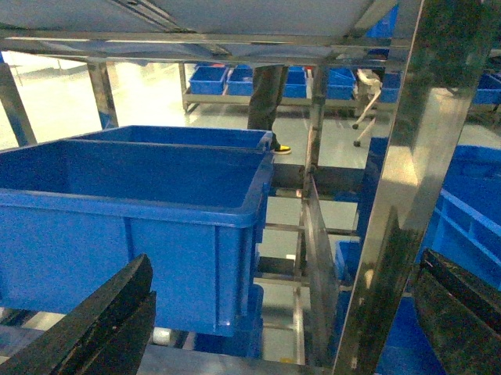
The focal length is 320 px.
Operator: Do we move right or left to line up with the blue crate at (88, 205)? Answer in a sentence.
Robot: Compared with the jaws, the blue crate at (88, 205) is off to the left.
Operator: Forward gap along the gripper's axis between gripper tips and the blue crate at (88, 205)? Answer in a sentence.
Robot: Along where the gripper points, the separation between its tips and the blue crate at (88, 205) is 8.0 in.
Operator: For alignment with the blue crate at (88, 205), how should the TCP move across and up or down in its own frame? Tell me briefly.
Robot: Shift 7.2 in left and 4.1 in down.
